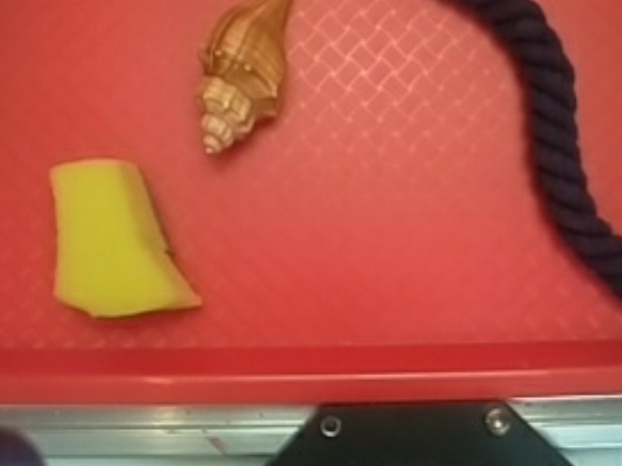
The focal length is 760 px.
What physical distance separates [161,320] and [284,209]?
0.062 meters

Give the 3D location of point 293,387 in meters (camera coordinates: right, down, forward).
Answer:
(-0.006, 0.056, 0.274)

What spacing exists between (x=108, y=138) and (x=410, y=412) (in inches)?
5.89

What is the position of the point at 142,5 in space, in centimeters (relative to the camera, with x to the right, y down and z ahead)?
(-6.4, -8.6, 28.7)

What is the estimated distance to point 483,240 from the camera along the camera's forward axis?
0.929 ft

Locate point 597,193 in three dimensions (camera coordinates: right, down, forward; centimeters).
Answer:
(11.0, -1.5, 28.3)

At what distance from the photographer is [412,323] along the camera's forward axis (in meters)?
0.282

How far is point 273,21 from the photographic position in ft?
0.895

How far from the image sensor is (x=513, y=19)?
0.276 metres

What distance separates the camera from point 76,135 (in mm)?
286

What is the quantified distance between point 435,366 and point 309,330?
0.048 meters

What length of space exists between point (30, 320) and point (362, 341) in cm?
12.3

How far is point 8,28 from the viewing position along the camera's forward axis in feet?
0.944

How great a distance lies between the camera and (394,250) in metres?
0.284

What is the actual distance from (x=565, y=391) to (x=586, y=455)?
0.094 ft

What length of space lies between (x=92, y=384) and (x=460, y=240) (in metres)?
0.144

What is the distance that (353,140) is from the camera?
0.935 feet

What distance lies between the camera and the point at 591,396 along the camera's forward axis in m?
0.277
